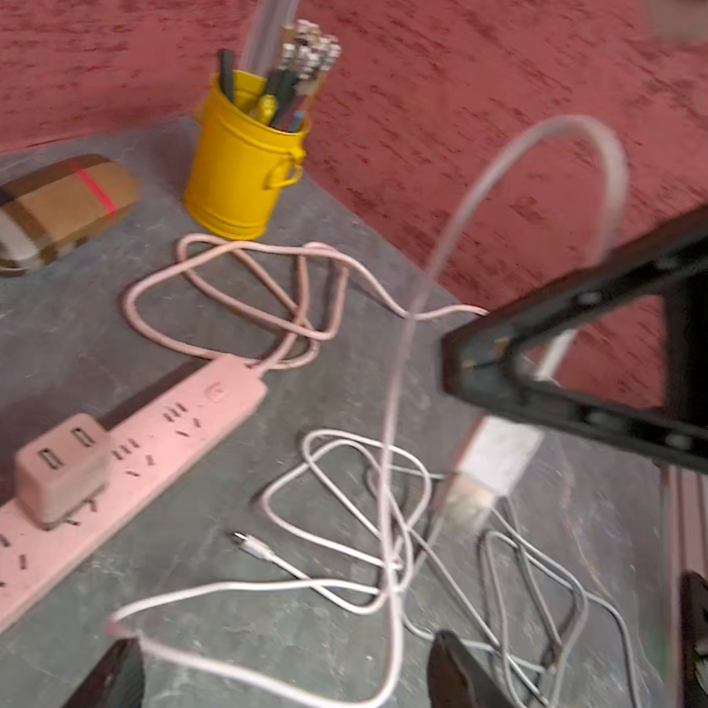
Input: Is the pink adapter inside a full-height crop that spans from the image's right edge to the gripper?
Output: no
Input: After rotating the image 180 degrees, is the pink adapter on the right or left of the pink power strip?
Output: right
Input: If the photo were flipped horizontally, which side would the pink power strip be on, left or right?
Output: right
